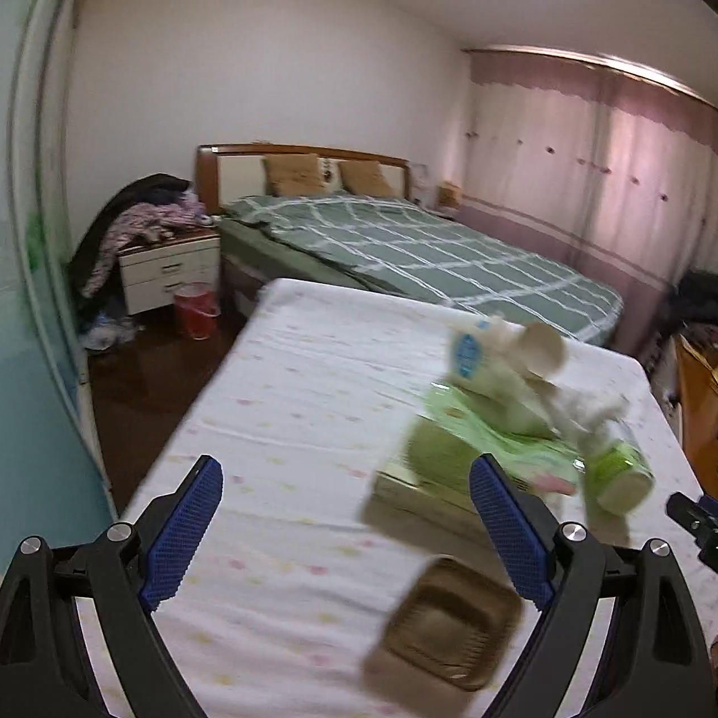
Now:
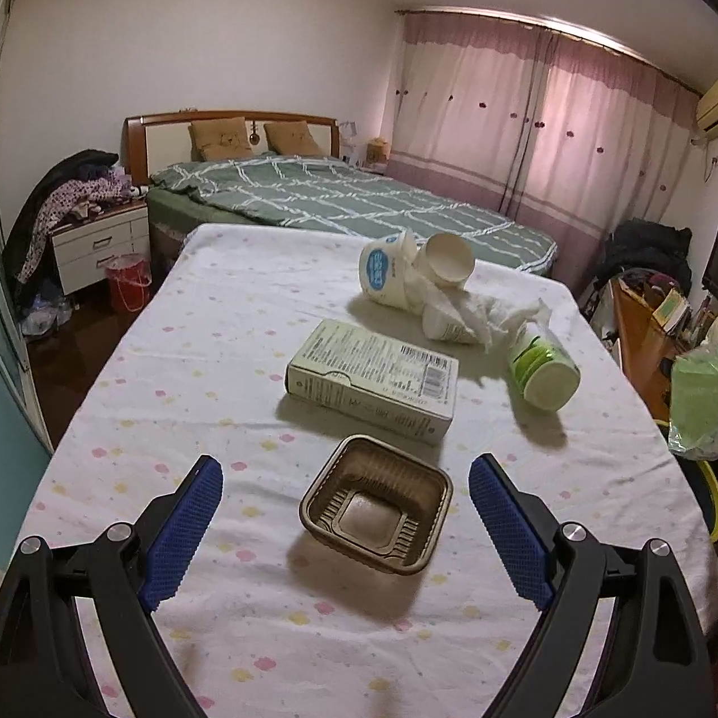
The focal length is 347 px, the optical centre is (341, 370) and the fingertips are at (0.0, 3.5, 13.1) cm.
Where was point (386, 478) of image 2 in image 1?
[462, 592]
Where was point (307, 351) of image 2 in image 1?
[396, 455]
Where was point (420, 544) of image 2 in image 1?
[486, 659]
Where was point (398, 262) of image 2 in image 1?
[488, 352]
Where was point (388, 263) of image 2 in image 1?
[478, 352]
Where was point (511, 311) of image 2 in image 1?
[593, 406]
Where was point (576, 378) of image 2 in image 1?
[650, 484]
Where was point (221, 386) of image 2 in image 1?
[301, 478]
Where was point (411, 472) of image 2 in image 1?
[487, 589]
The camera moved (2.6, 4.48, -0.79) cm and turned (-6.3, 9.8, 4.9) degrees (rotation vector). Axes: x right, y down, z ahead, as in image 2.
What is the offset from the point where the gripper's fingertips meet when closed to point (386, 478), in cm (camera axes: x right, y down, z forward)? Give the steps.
Match in image 1: (462, 592)
Lens distortion: too large to triangulate
Estimated depth ≈ 20.1 cm
Right of the camera ≈ 2.7 cm
Down from the camera ≈ 6.5 cm
Offset = (right, down, depth) - fingertips = (2.7, 6.5, 20.1) - (0.0, 3.5, 13.1) = (2.7, 3.0, 7.0) cm
Between the fingers? no
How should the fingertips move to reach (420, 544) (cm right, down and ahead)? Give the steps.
Match in image 1: (486, 659)
Lens distortion: too large to triangulate
Estimated depth ≈ 16.3 cm
Right of the camera ≈ 4.2 cm
Down from the camera ≈ 9.2 cm
Offset = (right, down, depth) - fingertips = (4.2, 9.2, 16.3) - (0.0, 3.5, 13.1) = (4.2, 5.7, 3.2) cm
Between the fingers? no
